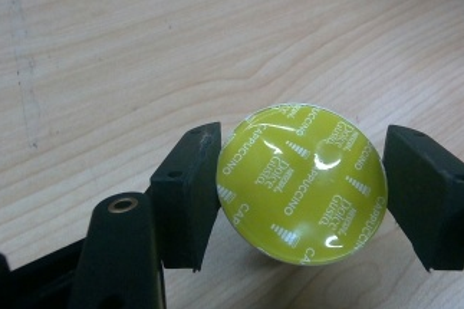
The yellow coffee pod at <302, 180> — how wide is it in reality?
5 cm

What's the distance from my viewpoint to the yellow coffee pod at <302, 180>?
8 cm

